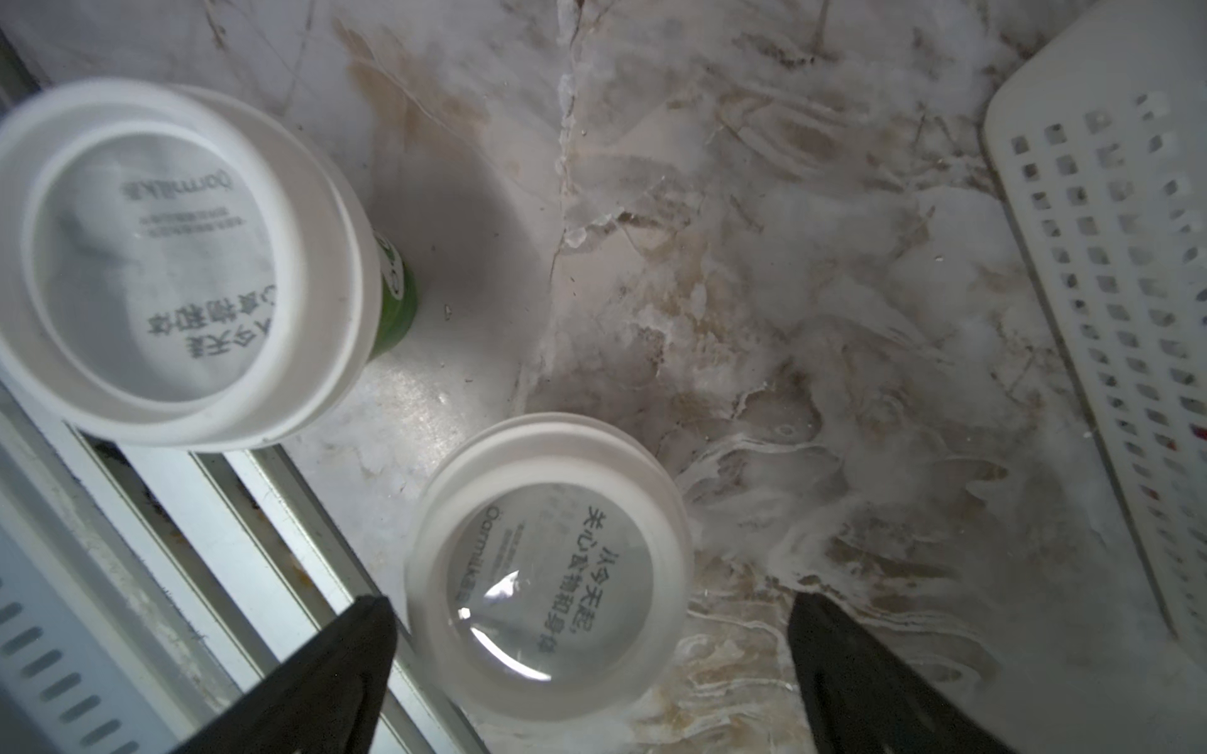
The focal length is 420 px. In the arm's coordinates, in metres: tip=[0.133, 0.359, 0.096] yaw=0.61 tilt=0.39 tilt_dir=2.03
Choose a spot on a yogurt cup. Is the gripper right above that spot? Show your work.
Yogurt cup: at (548, 573)
Spot straight below the gripper: (594, 585)
Error right in the picture ≈ -0.011 m
Error up in the picture ≈ 0.003 m
Picture right, in the arm's axes = (cos(yaw), sin(yaw)) = (cos(0.61), sin(0.61)) = (0.820, 0.573)
Picture up, in the arm's axes = (-sin(yaw), cos(yaw)) = (-0.573, 0.820)
Move = error right × picture right + error up × picture up = -0.011 × (0.820, 0.573) + 0.003 × (-0.573, 0.820) = (-0.011, -0.004) m
Goal = tip + move = (0.133, 0.359) + (-0.011, -0.004) = (0.122, 0.355) m
Distance to move = √((-0.011)² + (-0.004)²) = 0.012 m
Lined up (within 0.02 m)? 0.012 < 0.02, so yes
